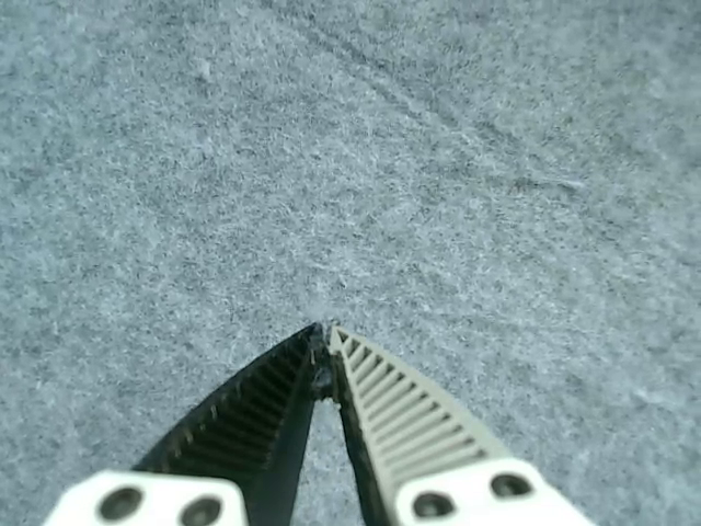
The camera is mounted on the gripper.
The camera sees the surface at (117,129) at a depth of 16.3 cm.
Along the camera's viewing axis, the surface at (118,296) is 16.3 cm out.
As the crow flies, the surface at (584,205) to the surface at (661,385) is 6.5 cm.
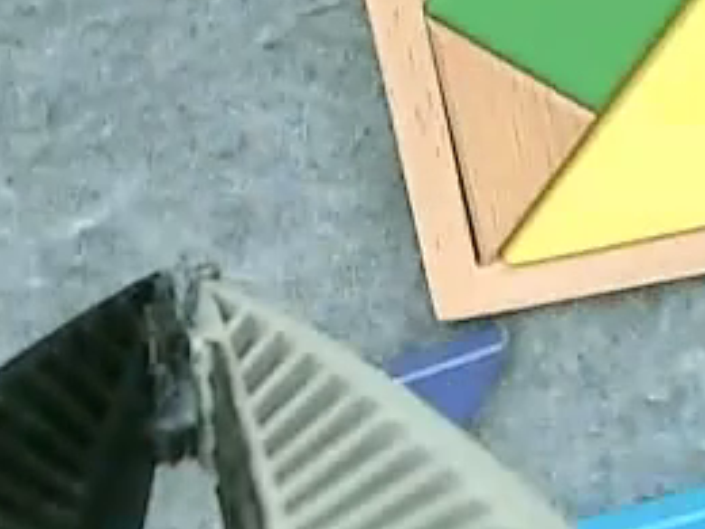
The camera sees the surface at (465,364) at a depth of 23.8 cm.
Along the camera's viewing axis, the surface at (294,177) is 23.0 cm out.
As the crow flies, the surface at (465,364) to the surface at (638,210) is 4.3 cm.
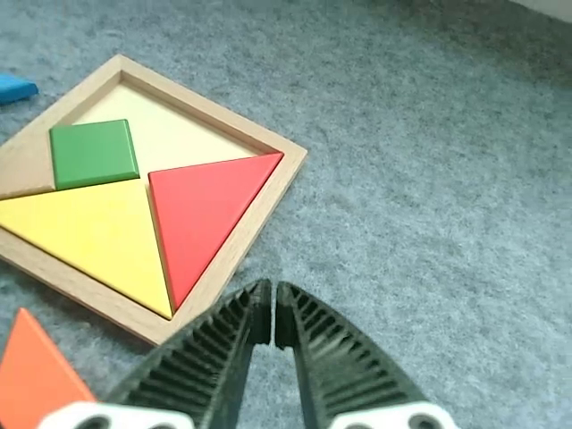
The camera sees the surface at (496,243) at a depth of 22.2 cm.
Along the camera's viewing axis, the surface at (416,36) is 30.7 cm out.
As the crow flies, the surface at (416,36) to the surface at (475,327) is 22.1 cm.
